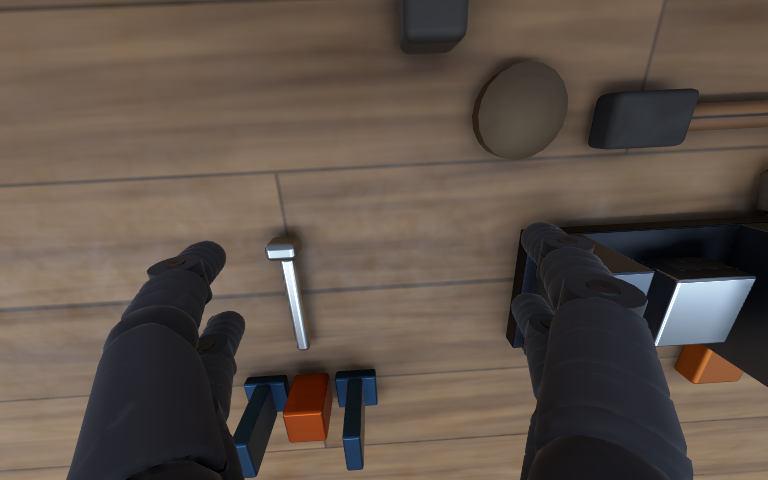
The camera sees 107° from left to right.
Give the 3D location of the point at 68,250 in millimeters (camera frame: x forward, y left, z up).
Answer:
(285, 316, -11)

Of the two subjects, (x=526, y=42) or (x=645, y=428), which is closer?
(x=645, y=428)

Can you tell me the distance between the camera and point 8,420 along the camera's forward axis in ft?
1.198

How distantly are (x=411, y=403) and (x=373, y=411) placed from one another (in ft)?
0.173

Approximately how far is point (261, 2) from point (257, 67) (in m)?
0.044

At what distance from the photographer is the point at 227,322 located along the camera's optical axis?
130mm

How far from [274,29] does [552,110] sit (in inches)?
9.10

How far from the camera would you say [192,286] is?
0.297 feet

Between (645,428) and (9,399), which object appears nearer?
(645,428)

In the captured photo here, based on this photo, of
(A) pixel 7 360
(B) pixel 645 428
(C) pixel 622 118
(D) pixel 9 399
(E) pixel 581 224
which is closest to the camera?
(B) pixel 645 428

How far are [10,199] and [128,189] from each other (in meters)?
0.109

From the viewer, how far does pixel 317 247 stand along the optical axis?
11.59 inches

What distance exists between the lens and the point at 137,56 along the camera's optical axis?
0.747ft

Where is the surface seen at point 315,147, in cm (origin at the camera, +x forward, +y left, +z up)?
(25.8, 6.2, 8.4)

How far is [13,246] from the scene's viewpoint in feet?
0.922

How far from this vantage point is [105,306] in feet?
1.017

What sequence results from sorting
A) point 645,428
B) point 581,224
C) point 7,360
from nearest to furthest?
point 645,428 → point 581,224 → point 7,360

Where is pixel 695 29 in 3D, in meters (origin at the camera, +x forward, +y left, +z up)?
(0.236, -0.258, 0.175)

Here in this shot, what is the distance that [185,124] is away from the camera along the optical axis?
24.7cm

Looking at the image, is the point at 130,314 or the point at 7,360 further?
the point at 7,360

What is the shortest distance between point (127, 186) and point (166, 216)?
0.040 m

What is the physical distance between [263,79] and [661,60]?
33.8 centimetres

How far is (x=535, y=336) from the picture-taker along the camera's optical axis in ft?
0.372
